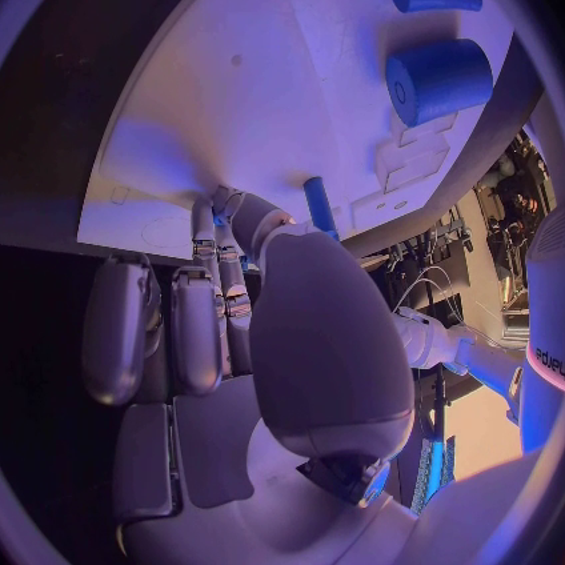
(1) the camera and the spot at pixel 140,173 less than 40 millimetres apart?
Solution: no
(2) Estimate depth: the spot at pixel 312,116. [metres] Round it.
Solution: 0.09 metres
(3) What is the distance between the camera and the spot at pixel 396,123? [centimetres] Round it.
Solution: 10 centimetres
